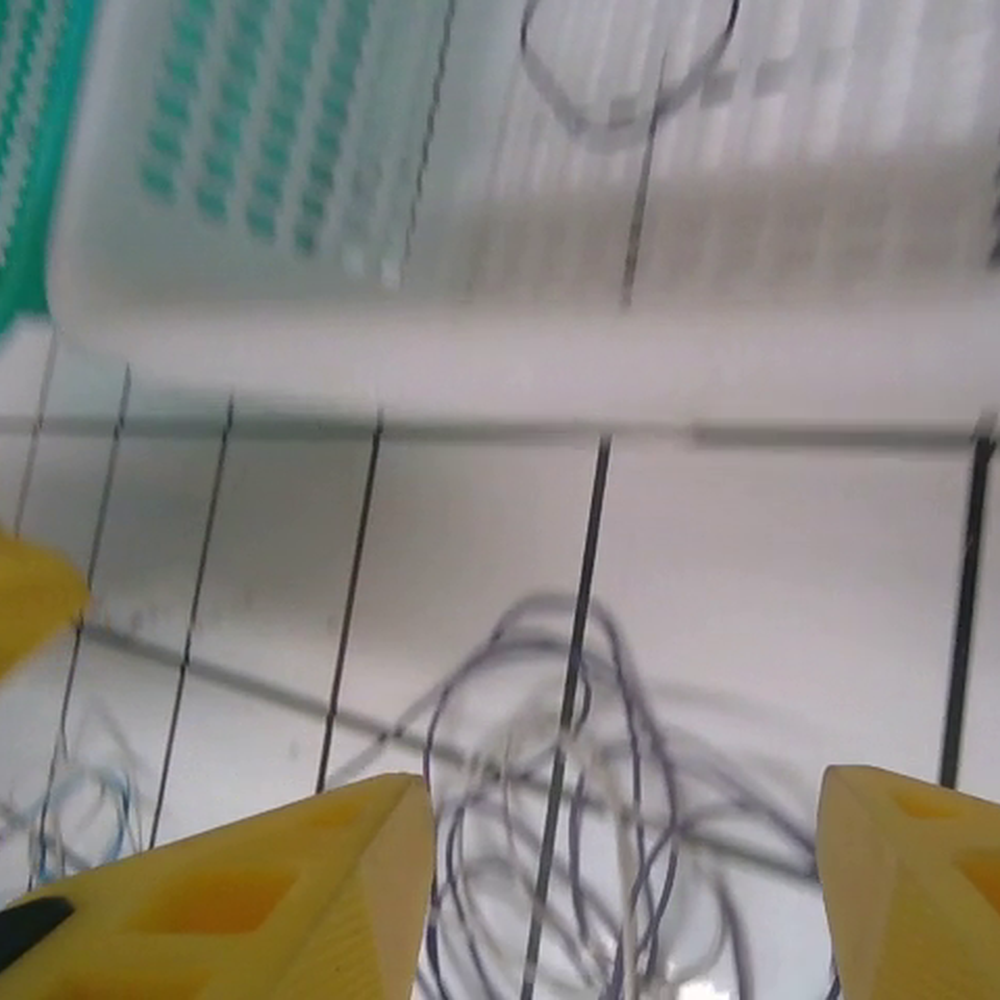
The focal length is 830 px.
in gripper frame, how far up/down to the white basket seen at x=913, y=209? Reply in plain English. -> Shift 5.0 cm up.
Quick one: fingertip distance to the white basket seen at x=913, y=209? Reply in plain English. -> Looks like 15.7 cm.
